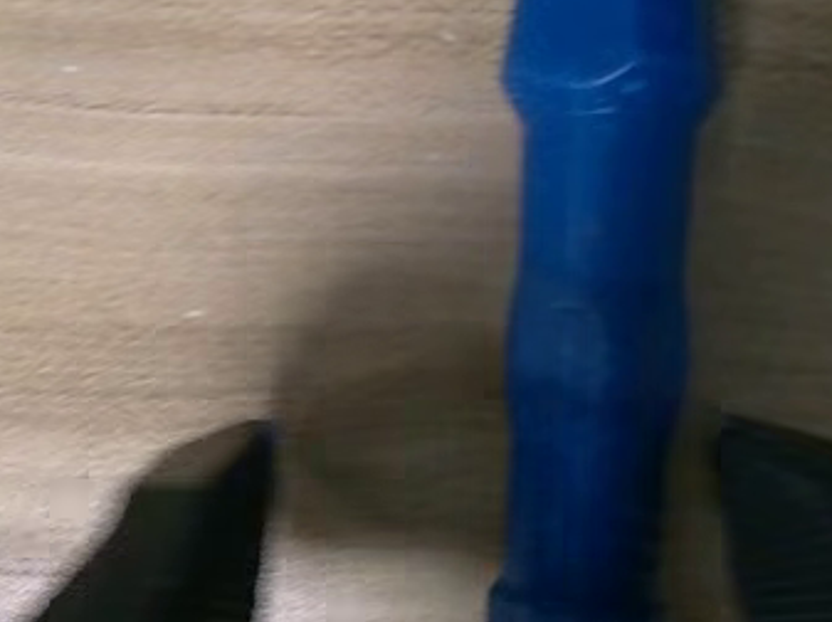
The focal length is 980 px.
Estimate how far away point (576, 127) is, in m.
0.091
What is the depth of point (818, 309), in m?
0.101
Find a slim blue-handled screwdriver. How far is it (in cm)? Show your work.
Position in the image: (603, 213)
Edge pixels: (510, 357), (688, 362)
Size in the image = √((688 - 510)² + (362 - 357)²) = 178 px
Physical size ≈ 1.7 cm
Depth = focal length · physical size / size in the image = 980 · 1.7 / 178 = 9.4 cm
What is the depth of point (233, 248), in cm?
10.4
